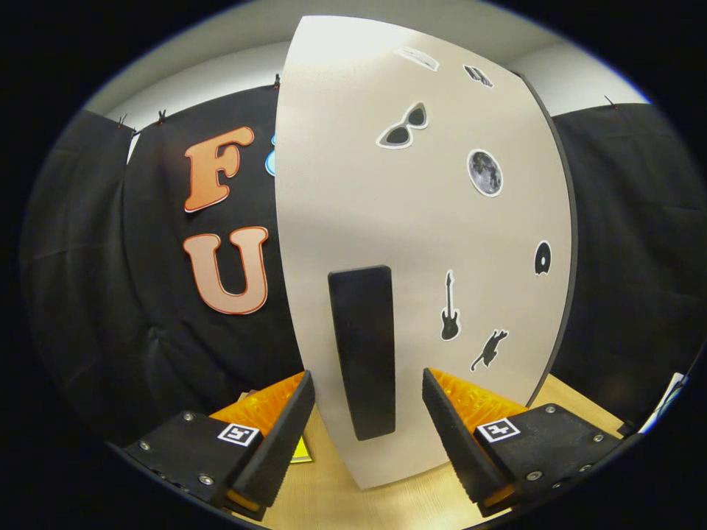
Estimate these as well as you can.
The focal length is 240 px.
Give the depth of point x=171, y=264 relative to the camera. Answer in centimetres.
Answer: About 60.4 centimetres.
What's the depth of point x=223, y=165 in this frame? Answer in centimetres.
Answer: About 57.3 centimetres.
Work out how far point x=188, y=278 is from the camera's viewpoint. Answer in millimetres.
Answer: About 616 millimetres.
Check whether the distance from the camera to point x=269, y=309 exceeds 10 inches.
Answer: Yep.
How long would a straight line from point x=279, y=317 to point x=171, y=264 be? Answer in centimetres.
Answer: About 40.9 centimetres.
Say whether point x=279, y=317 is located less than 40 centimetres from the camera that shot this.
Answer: Nope.
